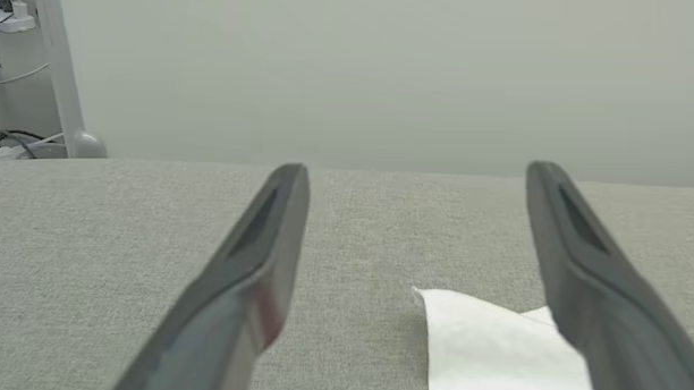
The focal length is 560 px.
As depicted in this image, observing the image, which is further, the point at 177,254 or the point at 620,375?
the point at 177,254

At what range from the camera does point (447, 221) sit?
1.295 ft

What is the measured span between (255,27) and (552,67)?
0.346 meters

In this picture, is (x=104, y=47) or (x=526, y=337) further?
(x=104, y=47)

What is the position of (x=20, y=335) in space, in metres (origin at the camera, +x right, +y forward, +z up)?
(-0.165, 0.300, -0.071)

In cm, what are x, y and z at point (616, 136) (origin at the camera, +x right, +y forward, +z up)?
(33.8, 66.6, 7.3)

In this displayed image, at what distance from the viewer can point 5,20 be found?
1.673 m

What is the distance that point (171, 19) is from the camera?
0.625 meters

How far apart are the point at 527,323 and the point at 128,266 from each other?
0.230 meters

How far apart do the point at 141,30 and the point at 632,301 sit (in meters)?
0.658

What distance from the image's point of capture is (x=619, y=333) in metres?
0.070

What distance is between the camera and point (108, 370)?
282 millimetres

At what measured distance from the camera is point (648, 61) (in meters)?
0.607

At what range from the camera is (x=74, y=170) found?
0.452 meters

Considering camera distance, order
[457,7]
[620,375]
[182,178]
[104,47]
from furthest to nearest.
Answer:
[104,47], [457,7], [182,178], [620,375]

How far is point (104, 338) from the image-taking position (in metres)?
0.298

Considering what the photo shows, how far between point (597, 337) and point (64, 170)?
0.458m

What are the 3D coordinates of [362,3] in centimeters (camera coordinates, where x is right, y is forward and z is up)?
(1.7, 59.5, 21.1)

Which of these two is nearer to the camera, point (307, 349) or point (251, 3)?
point (307, 349)

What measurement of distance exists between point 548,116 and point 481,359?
1.504 feet

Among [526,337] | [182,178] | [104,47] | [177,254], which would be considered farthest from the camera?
[104,47]

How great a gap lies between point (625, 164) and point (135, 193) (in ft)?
1.908

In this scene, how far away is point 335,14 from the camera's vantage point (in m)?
0.604
